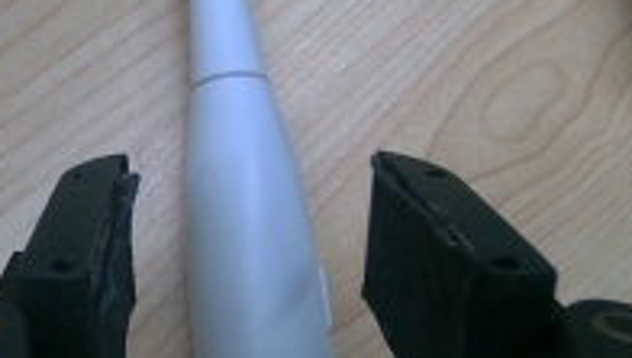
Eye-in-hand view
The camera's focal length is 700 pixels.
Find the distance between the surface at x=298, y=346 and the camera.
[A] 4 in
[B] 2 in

A

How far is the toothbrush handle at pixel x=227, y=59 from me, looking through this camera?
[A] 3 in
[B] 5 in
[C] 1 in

B

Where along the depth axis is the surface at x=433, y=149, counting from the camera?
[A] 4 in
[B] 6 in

B

